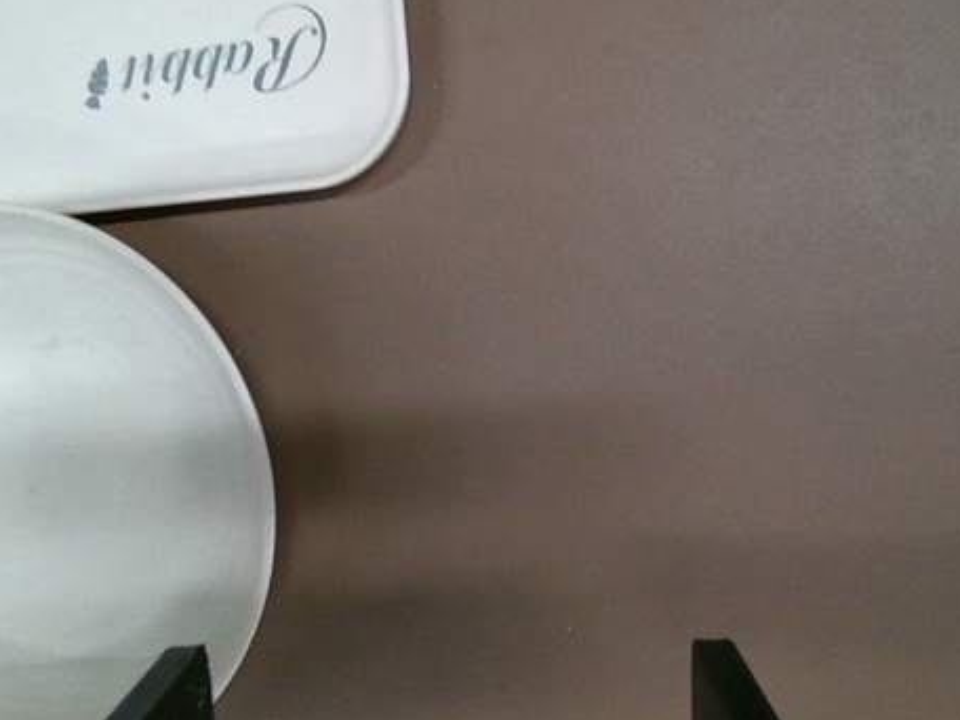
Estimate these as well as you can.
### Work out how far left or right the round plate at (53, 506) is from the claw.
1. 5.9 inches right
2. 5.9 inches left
2

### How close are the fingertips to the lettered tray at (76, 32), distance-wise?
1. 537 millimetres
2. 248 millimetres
2

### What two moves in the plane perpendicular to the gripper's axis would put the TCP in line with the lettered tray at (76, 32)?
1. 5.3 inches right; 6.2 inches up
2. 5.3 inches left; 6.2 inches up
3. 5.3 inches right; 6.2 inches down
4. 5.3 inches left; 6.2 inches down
2

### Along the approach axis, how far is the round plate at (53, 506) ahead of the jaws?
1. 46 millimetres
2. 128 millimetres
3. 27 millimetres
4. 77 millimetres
2

